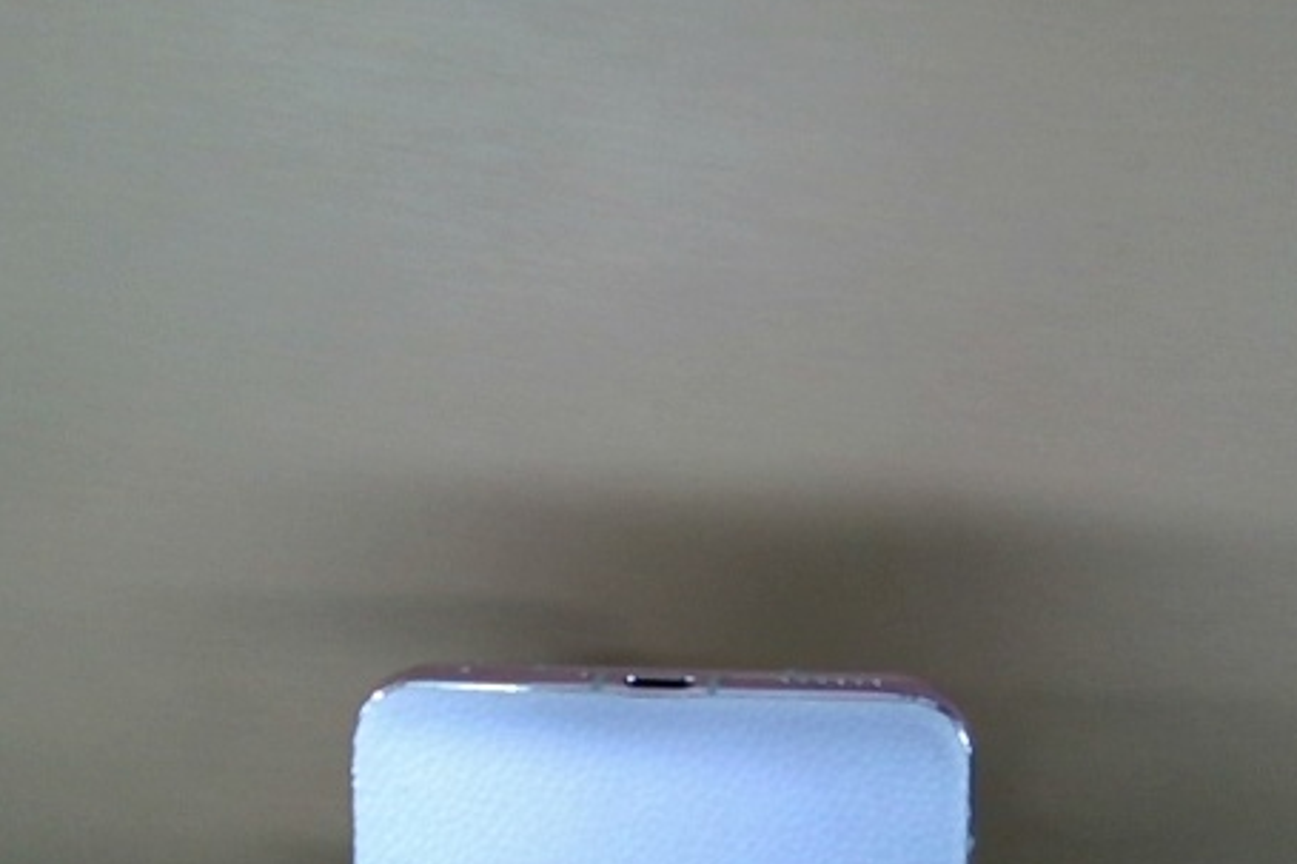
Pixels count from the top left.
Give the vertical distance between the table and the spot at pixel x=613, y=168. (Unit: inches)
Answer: 0.0
